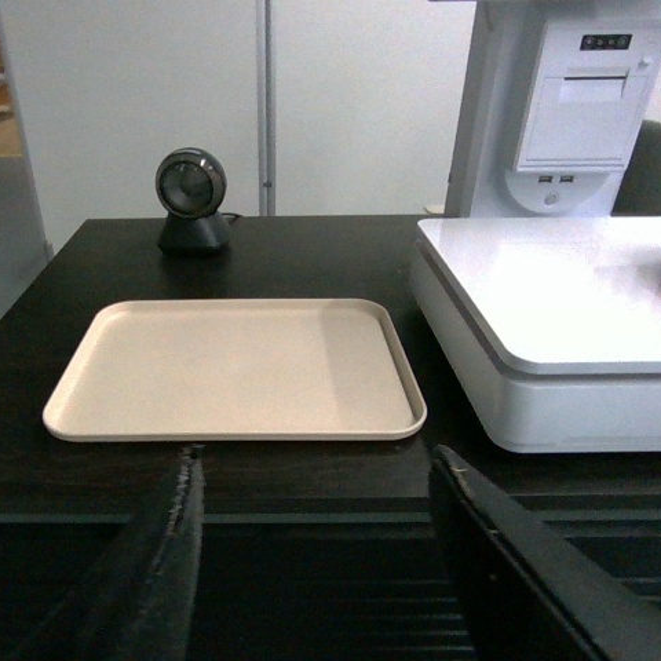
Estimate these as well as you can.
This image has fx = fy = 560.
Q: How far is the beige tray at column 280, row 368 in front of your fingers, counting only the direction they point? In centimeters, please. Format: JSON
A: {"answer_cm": 35}
